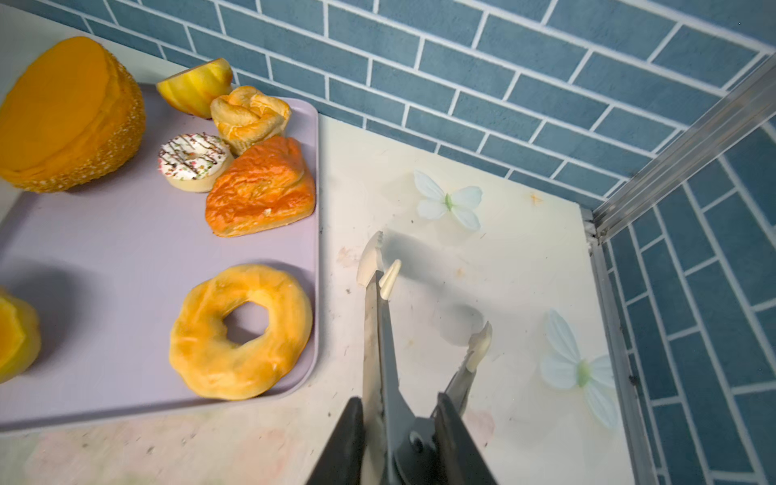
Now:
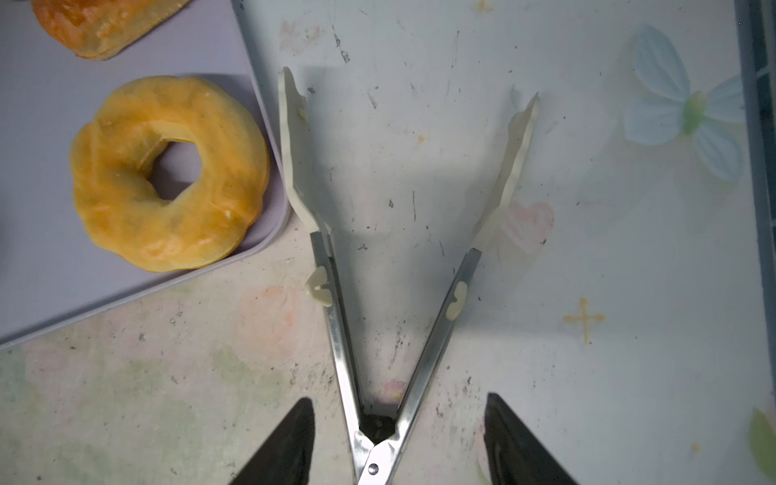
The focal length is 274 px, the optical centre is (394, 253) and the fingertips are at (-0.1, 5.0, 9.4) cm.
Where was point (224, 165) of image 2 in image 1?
[285, 332]
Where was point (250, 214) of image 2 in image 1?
[286, 369]
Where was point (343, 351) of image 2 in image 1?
out of view
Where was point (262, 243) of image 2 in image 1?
[285, 393]
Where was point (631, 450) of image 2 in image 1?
out of view
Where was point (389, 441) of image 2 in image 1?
out of view
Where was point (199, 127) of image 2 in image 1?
[278, 303]
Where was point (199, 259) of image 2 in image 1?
[238, 394]
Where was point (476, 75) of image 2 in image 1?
[451, 310]
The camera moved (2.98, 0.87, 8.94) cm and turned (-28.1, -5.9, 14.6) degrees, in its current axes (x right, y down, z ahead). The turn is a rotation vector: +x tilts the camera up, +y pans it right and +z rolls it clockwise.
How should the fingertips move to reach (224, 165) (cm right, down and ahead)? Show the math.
In image 1: (285, 332)
Lens distortion: small
Without the rotation = (285, 332) rotated by (28.1, 5.9, -14.6) degrees = (325, 216)
Parallax in x = 325 - 224 = 101 px
Pixels from centre = 325 - 394 = -69 px
Depth = (focal length × move right - pixels from centre × move ahead) / parallax = (274 × 2.98 - (-69) × 8.94) / 101 = (816.52 - (-616.86)) / 101 = 1433.38 / 101 = 14.2 cm
Right of the camera ≈ -8.9 cm
Down from the camera ≈ -4.3 cm
Offset = (right, down, depth) - fingertips = (-8.9, -4.3, 14.2) - (-0.1, 5.0, 9.4) = (-8.8, -9.3, 4.8) cm
Would the fingertips close on that exact spot? no
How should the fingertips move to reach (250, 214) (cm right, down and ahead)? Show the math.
In image 1: (286, 369)
Lens distortion: small
Without the rotation = (286, 369) rotated by (28.1, 5.9, -14.6) degrees = (338, 245)
Parallax in x = 338 - 250 = 88 px
Pixels from centre = 338 - 394 = -56 px
Depth = (focal length × move right - pixels from centre × move ahead) / parallax = (274 × 2.98 - (-56) × 8.94) / 88 = (816.52 - (-500.64)) / 88 = 1317.16 / 88 = 15.0 cm
Right of the camera = (x - centre x) × depth / focal length = (250 - 394) × 15.0 / 274 = -7.9 cm
Down from the camera = (y - centre y) × depth / focal length = (214 - 253) × 15.0 / 274 = -2.1 cm
Offset = (right, down, depth) - fingertips = (-7.9, -2.1, 15.0) - (-0.1, 5.0, 9.4) = (-7.8, -7.1, 5.6) cm
Would the fingertips close on that exact spot? no
